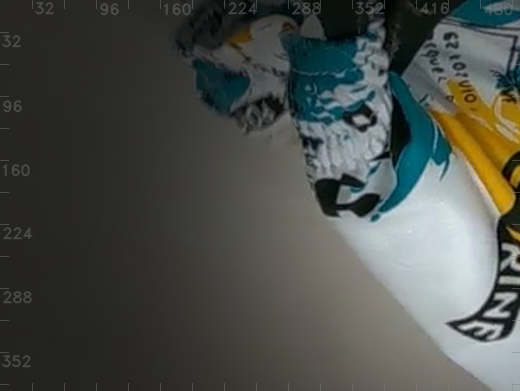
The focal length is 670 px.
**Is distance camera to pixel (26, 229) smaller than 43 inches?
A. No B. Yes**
B

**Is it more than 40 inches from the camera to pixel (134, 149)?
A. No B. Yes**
A

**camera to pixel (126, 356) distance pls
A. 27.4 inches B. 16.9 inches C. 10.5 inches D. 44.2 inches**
B

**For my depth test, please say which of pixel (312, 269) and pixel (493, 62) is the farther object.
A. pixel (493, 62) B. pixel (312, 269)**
B

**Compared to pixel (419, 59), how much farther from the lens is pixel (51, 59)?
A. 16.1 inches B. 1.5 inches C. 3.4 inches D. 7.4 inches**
A

